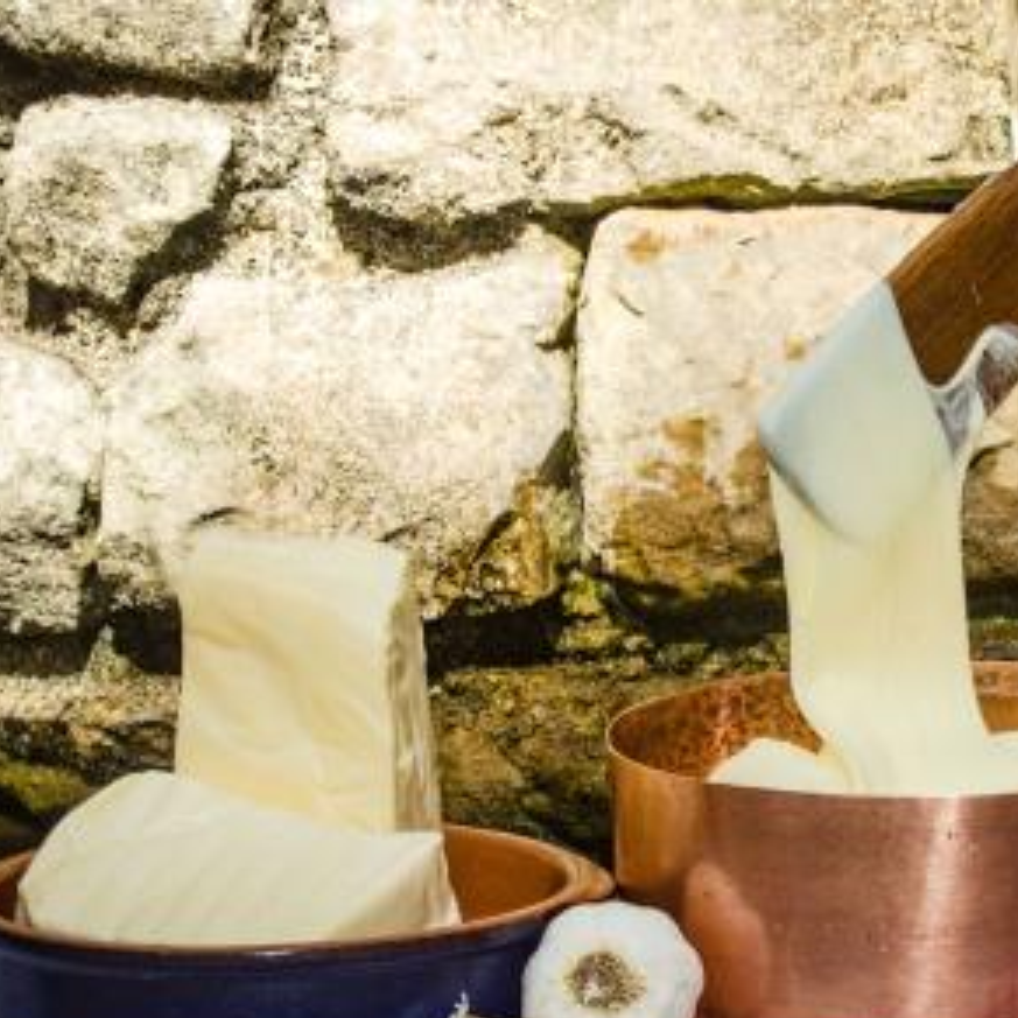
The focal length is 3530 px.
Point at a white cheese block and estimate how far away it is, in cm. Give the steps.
Position in the image: (225, 872)
Edge pixels: (33, 862), (449, 886)
Span in pixels = sqrt((449 - 33)**2 + (886 - 862)**2) = 417 px
Real span ~ 13.6 cm
Distance = focal length * real span / span in pixels = 3530 * 13.6 / 417 = 115.1 cm
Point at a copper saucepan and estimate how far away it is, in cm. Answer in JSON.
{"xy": [977, 862], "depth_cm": 115.3}
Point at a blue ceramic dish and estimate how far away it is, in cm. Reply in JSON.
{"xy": [274, 981], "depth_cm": 112.1}
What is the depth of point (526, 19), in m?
1.43
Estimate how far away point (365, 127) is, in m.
1.43
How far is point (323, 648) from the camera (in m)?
1.18
